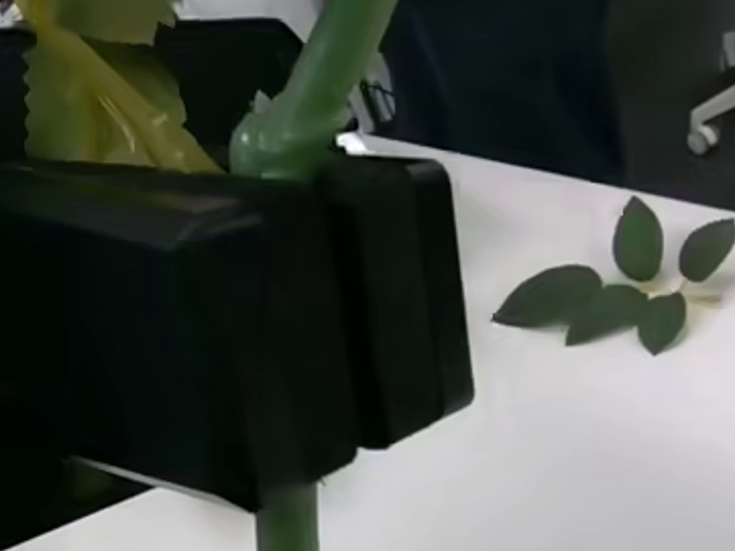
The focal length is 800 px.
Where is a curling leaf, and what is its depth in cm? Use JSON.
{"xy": [709, 247], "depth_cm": 48.0}
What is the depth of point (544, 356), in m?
0.501
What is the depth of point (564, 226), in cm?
59.8
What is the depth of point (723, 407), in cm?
41.7
